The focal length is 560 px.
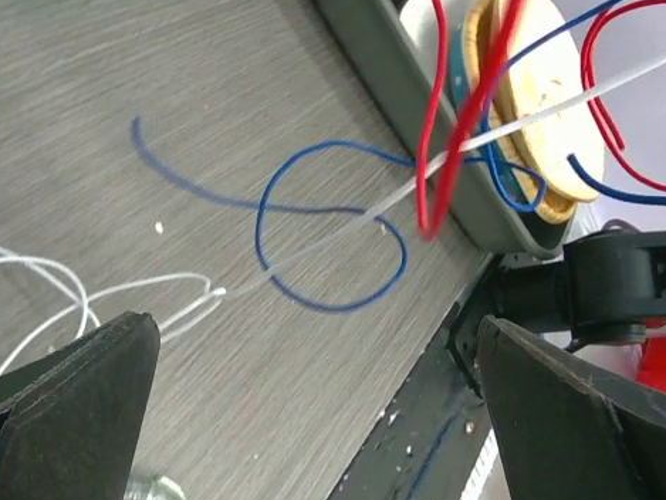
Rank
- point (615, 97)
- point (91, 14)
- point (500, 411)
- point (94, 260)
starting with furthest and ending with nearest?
point (615, 97) → point (91, 14) → point (94, 260) → point (500, 411)

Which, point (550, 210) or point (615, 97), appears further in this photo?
point (615, 97)

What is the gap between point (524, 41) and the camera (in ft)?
1.613

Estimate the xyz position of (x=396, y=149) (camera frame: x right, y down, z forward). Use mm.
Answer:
(52, -81, 453)

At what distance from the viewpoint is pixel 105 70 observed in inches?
11.13

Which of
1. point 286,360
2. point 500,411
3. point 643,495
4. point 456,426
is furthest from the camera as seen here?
point 456,426

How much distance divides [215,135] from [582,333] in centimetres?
32.3

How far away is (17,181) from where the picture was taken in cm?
24.2

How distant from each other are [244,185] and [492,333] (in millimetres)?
224

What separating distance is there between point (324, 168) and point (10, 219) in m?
0.205

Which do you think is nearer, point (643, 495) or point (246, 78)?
point (643, 495)

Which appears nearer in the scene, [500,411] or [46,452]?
[46,452]

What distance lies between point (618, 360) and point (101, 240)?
0.680 meters

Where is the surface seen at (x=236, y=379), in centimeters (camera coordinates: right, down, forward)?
(-5.3, 7.1, 30.4)

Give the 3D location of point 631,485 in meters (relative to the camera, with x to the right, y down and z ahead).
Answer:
(0.041, 0.033, 0.076)

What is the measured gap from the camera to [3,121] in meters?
0.242

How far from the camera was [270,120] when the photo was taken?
36.0cm

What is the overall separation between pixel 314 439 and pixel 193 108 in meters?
0.207

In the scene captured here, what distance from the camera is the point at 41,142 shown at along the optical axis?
0.252 metres

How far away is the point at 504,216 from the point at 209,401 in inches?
10.94

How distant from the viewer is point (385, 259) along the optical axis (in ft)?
1.367

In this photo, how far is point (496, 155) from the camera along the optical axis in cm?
44.1

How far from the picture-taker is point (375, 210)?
41.1 cm
